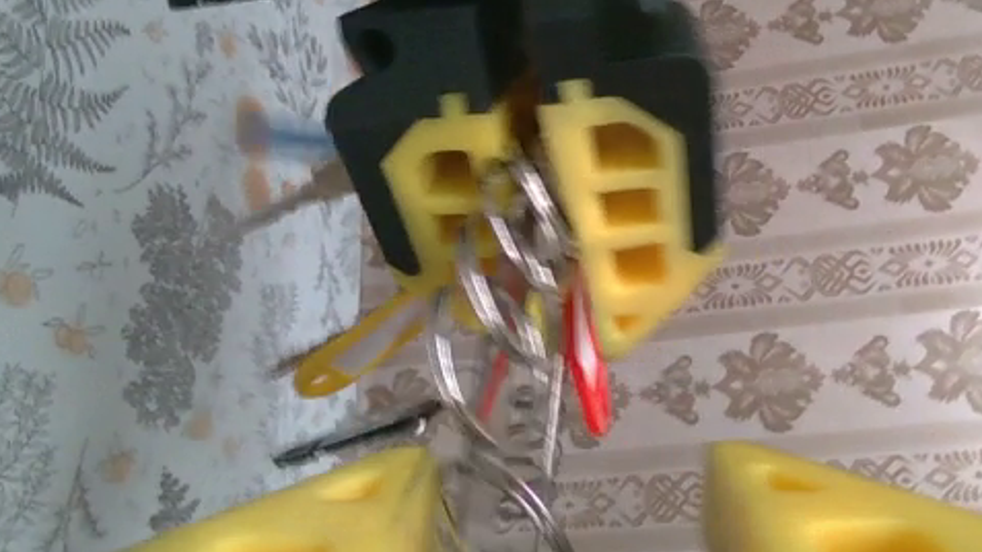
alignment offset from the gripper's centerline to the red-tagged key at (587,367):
right 0.004 meters; down 0.029 meters
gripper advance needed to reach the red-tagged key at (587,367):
0.057 meters
